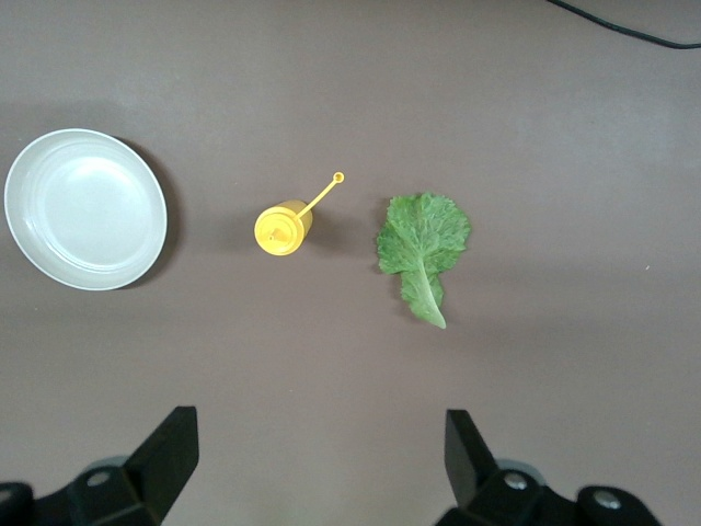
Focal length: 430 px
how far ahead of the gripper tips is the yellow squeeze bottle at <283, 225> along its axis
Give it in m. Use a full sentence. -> Along where the gripper points, the separation between its tips and the yellow squeeze bottle at <283, 225> is 0.242 m.
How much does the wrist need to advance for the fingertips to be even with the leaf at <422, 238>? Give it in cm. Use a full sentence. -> The forward offset of the leaf at <422, 238> from the gripper's fingertips along the gripper's pointing direction is 37.6 cm.
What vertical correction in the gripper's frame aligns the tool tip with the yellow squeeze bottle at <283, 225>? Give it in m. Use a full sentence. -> For the arm to point straight at the yellow squeeze bottle at <283, 225>, its up/down shift in the tool frame is 0.069 m up.
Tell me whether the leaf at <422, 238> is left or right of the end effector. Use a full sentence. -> To bring the tool in line with the leaf at <422, 238>, nudge it right.
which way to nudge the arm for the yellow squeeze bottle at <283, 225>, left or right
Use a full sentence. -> For alignment with the yellow squeeze bottle at <283, 225>, the direction of travel is left.
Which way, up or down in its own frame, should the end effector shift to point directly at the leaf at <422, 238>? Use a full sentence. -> In the tool frame, the vertical direction toward the leaf at <422, 238> is up.
